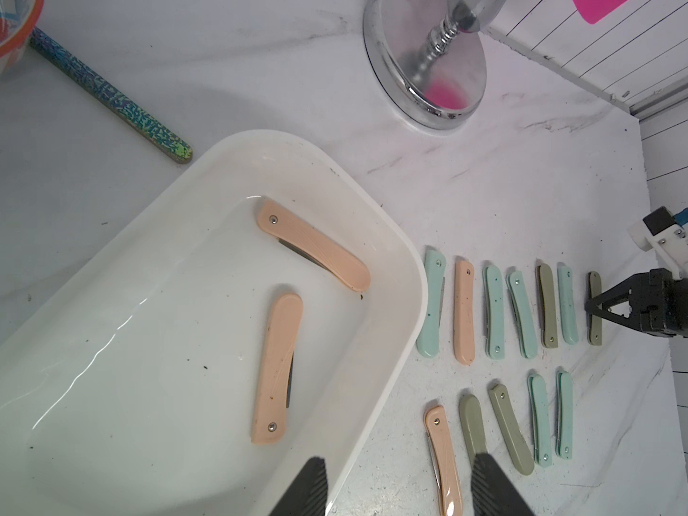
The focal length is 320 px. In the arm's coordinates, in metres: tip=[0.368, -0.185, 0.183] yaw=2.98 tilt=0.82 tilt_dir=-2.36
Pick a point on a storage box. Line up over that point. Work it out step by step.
Storage box: at (138, 371)
Spot straight below the gripper: (269, 396)
Error right in the picture: about -0.075 m
Error up in the picture: about 0.019 m
Picture right, in the arm's axes = (cos(yaw), sin(yaw)) = (cos(2.98), sin(2.98)) = (-0.987, 0.161)
Picture up, in the arm's axes = (-sin(yaw), cos(yaw)) = (-0.161, -0.987)
Move = error right * picture right + error up * picture up = -0.075 * (-0.987, 0.161) + 0.019 * (-0.161, -0.987) = (0.071, -0.031) m
New position = tip + move = (0.368, -0.185) + (0.071, -0.031) = (0.439, -0.216) m
Length of the move = sqrt(0.071^2 + (-0.031)^2) = 0.077 m
Lined up to begin with (within 0.02 m)? 0.077 >= 0.02, so no
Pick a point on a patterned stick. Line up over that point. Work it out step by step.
Patterned stick: at (113, 97)
Spot straight below the gripper: (269, 396)
Error right in the picture: about -0.103 m
Error up in the picture: about 0.176 m
Picture right, in the arm's axes = (cos(yaw), sin(yaw)) = (cos(2.98), sin(2.98)) = (-0.987, 0.161)
Picture up, in the arm's axes = (-sin(yaw), cos(yaw)) = (-0.161, -0.987)
Move = error right * picture right + error up * picture up = -0.103 * (-0.987, 0.161) + 0.176 * (-0.161, -0.987) = (0.073, -0.190) m
New position = tip + move = (0.368, -0.185) + (0.073, -0.190) = (0.441, -0.375) m
Length of the move = sqrt(0.073^2 + (-0.190)^2) = 0.204 m
Lined up to begin with (within 0.02 m)? 0.204 >= 0.02, so no
